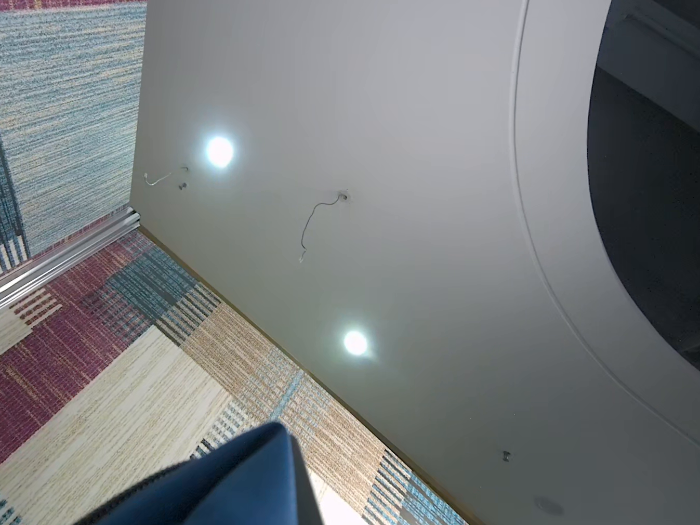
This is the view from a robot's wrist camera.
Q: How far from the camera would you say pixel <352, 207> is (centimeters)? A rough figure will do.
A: Pixel <352, 207> sits 182 cm from the camera.
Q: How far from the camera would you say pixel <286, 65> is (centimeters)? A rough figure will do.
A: Pixel <286, 65> sits 156 cm from the camera.
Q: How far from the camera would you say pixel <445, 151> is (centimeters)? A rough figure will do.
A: Pixel <445, 151> sits 153 cm from the camera.
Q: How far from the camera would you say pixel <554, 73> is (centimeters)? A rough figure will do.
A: Pixel <554, 73> sits 128 cm from the camera.
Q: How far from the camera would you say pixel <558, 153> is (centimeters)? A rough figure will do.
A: Pixel <558, 153> sits 140 cm from the camera.
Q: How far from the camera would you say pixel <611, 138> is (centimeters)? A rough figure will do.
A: Pixel <611, 138> sits 170 cm from the camera.
